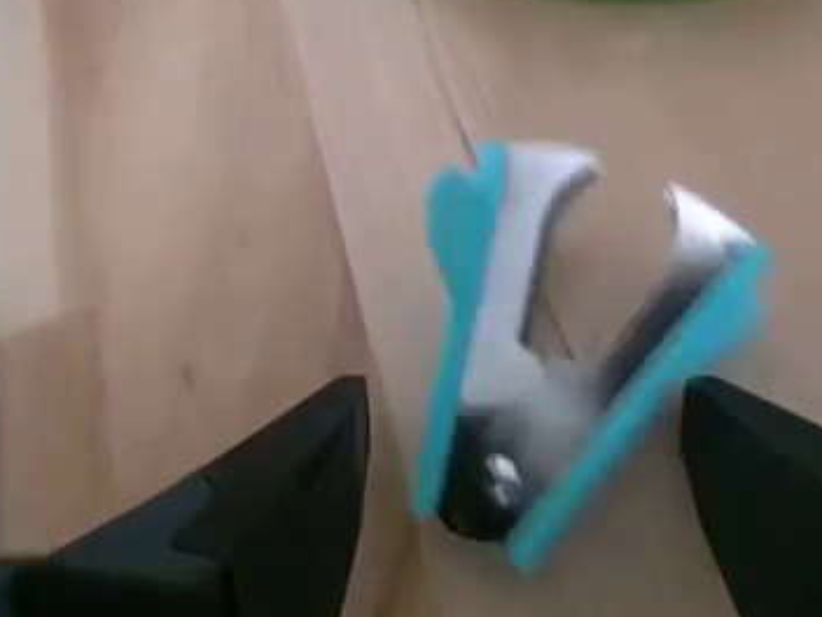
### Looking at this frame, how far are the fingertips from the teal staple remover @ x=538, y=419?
Around 1.1 cm.

